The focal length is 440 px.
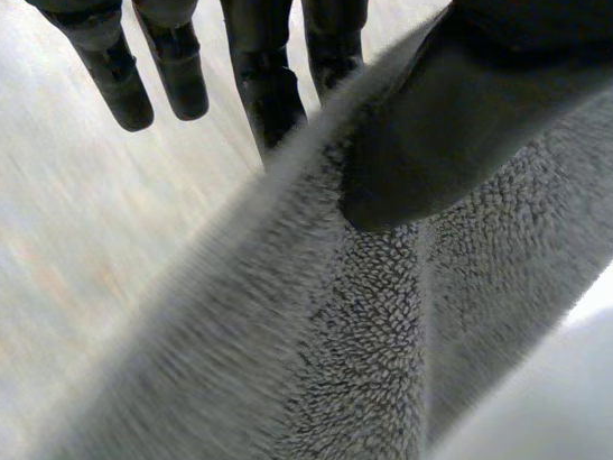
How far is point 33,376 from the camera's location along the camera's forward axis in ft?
1.708

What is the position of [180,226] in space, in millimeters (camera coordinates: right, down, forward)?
(-169, -5, 600)

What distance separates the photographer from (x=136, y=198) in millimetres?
593

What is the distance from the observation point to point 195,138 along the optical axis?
631 millimetres

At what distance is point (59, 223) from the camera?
0.563 meters

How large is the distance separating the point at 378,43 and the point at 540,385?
22.52 inches

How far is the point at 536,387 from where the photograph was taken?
47.9 cm

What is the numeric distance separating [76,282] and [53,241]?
0.193ft

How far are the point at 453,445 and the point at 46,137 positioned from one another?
0.626m

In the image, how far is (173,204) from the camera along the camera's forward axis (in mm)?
603

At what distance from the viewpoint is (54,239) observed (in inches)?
21.94

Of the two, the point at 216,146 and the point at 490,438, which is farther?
the point at 216,146

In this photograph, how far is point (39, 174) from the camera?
570 mm

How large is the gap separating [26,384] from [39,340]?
51 millimetres

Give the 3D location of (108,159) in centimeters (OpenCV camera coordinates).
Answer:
(-26.5, -9.3, 59.5)

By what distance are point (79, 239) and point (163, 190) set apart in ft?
0.400

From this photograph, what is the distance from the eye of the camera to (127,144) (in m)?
0.605

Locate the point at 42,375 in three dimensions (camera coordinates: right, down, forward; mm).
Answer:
(-314, 173, 523)
